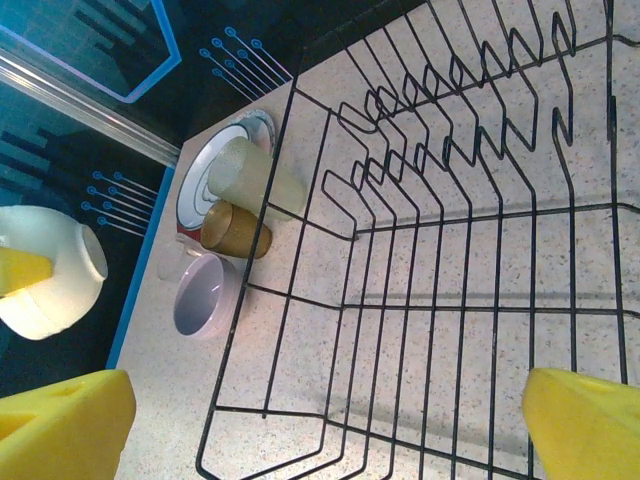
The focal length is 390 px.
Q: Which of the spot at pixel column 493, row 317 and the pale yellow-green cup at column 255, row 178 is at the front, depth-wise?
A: Going with the spot at pixel column 493, row 317.
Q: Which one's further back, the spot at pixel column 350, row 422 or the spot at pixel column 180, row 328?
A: the spot at pixel column 180, row 328
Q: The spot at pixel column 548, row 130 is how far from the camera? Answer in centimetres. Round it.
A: It's 34 centimetres away.
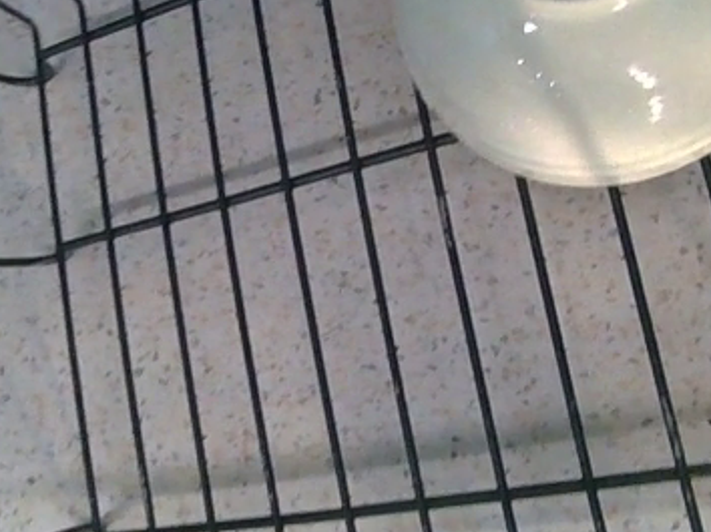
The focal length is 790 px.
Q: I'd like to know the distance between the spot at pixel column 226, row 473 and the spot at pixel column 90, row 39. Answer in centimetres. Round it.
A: Looks like 19 centimetres.
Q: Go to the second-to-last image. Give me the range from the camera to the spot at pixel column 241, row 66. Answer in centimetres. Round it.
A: 67 centimetres, roughly.
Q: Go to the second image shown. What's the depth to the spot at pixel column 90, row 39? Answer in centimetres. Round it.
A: The spot at pixel column 90, row 39 sits about 33 centimetres away.
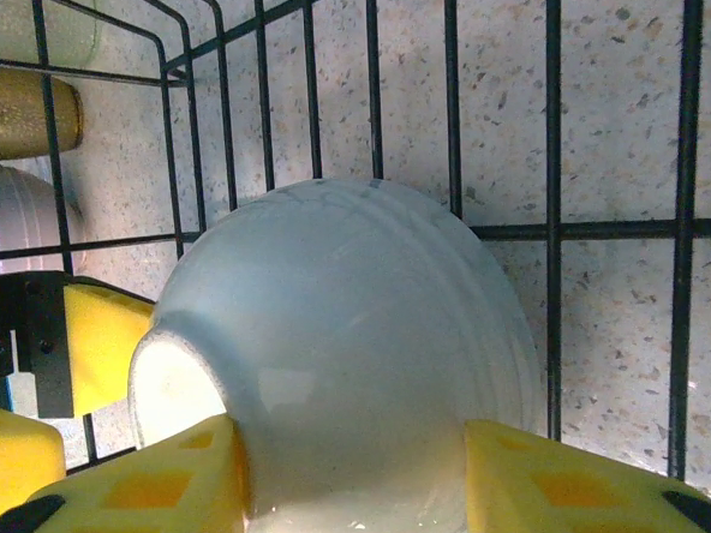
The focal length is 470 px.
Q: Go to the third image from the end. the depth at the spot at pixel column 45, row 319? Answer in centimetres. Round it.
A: Maybe 29 centimetres.
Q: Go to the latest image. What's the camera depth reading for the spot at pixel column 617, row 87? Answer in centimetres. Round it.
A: I'd estimate 12 centimetres.
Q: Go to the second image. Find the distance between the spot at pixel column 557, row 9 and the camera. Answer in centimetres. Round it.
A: It's 17 centimetres away.
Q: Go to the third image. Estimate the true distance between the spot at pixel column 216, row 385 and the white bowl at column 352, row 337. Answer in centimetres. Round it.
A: The distance is about 3 centimetres.
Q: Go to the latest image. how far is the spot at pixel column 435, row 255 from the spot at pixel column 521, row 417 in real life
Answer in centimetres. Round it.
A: Roughly 4 centimetres in a straight line.
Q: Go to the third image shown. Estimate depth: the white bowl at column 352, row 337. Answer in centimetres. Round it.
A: About 9 centimetres.
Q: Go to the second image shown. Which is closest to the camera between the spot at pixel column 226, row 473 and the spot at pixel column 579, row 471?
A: The spot at pixel column 579, row 471.
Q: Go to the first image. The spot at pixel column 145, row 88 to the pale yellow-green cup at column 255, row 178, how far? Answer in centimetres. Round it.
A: 46 centimetres
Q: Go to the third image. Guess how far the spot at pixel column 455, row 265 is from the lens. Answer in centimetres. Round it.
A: It's about 10 centimetres away.
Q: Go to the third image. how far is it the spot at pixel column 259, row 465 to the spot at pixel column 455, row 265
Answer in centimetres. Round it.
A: Approximately 6 centimetres.
